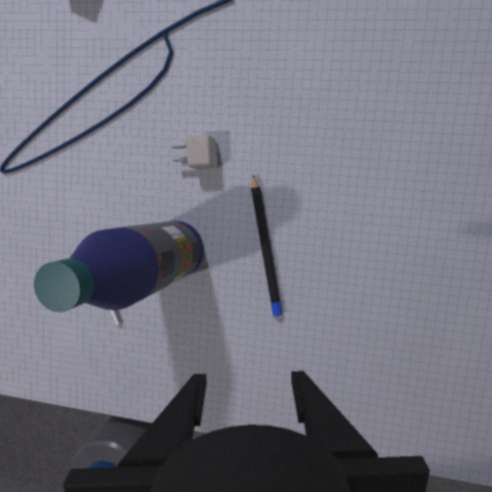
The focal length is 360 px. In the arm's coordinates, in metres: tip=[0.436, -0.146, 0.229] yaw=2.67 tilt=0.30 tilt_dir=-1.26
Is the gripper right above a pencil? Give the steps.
Pencil: pixel (265, 247)
Where the gripper would land: (291, 278)
Offset right in the image: about -0.025 m
Offset up in the image: about 0.032 m
Image right, in the arm's axes = (cos(yaw), sin(yaw)) = (cos(2.67), sin(2.67)) = (-0.891, 0.454)
Image up, in the arm's axes = (-sin(yaw), cos(yaw)) = (-0.454, -0.891)
Move = offset right * image right + offset up * image up = -0.025 * (-0.891, 0.454) + 0.032 * (-0.454, -0.891) = (0.008, -0.040) m
Target = tip + move = (0.436, -0.146) + (0.008, -0.040) = (0.444, -0.186) m
Length of the move = sqrt(0.008^2 + (-0.040)^2) = 0.041 m
Lined up (within 0.02 m)? 0.041 >= 0.02, so no
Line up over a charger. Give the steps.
Charger: pixel (200, 152)
Where the gripper would land: (291, 278)
Offset right in the image: about -0.083 m
Offset up in the image: about 0.123 m
Image right, in the arm's axes = (cos(yaw), sin(yaw)) = (cos(2.67), sin(2.67)) = (-0.891, 0.454)
Image up, in the arm's axes = (-sin(yaw), cos(yaw)) = (-0.454, -0.891)
Move = offset right * image right + offset up * image up = -0.083 * (-0.891, 0.454) + 0.123 * (-0.454, -0.891) = (0.018, -0.147) m
Target = tip + move = (0.436, -0.146) + (0.018, -0.147) = (0.454, -0.293) m
Length of the move = sqrt(0.018^2 + (-0.147)^2) = 0.148 m
Lined up already (within 0.02 m)? 0.148 >= 0.02, so no
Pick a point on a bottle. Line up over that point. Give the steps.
Bottle: pixel (120, 267)
Where the gripper would land: (291, 278)
Offset right in the image: about -0.102 m
Offset up in the image: about 0.035 m
Image right, in the arm's axes = (cos(yaw), sin(yaw)) = (cos(2.67), sin(2.67)) = (-0.891, 0.454)
Image up, in the arm's axes = (-sin(yaw), cos(yaw)) = (-0.454, -0.891)
Move = offset right * image right + offset up * image up = -0.102 * (-0.891, 0.454) + 0.035 * (-0.454, -0.891) = (0.075, -0.077) m
Target = tip + move = (0.436, -0.146) + (0.075, -0.077) = (0.511, -0.223) m
Length of the move = sqrt(0.075^2 + (-0.077)^2) = 0.107 m
Lined up already (within 0.02 m)? 0.107 >= 0.02, so no
